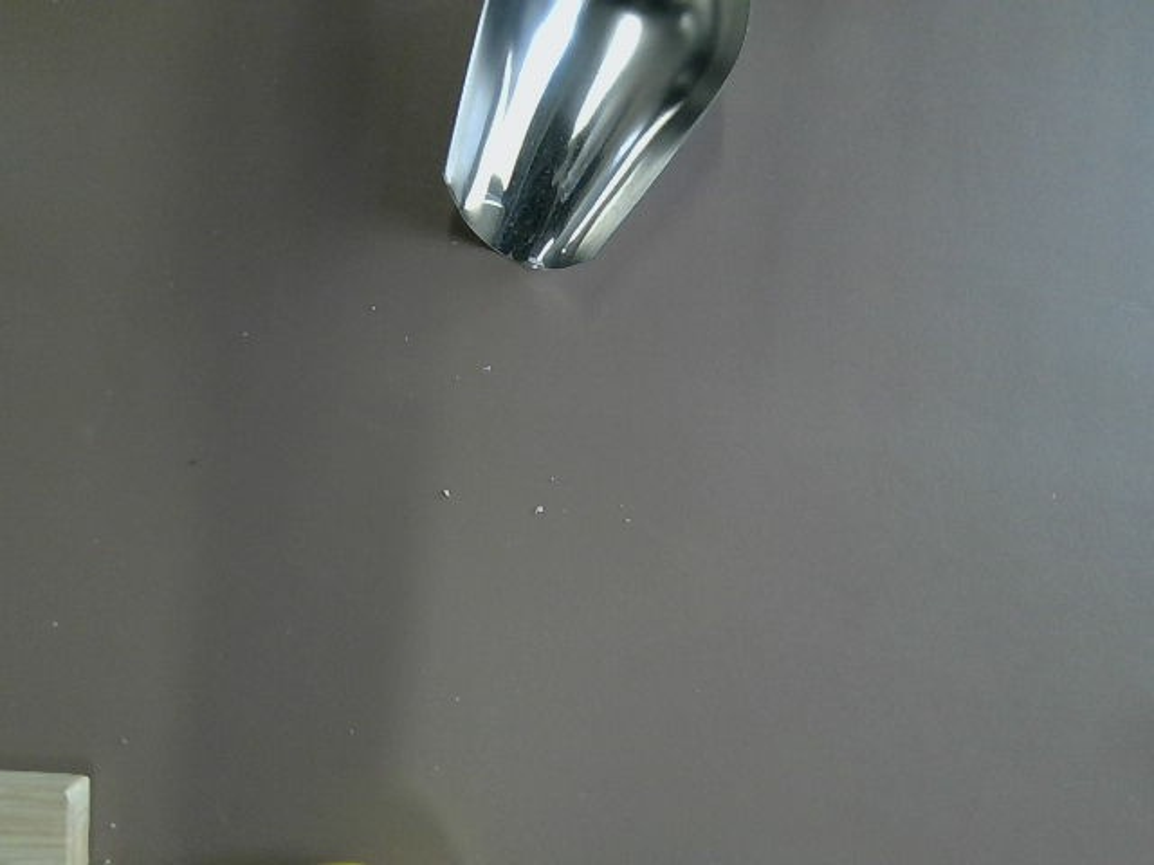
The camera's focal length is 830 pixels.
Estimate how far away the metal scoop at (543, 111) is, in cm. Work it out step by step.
True span ≈ 8.7 cm
Endpoints: (464, 93), (680, 143)
Span in pixels = √((680 - 464)² + (143 - 93)²) = 222 px
Distance = focal length × true span / span in pixels = 830 × 8.7 / 222 = 32.5 cm
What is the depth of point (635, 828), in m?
0.361
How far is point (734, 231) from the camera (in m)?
0.357
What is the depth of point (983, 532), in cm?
36.2
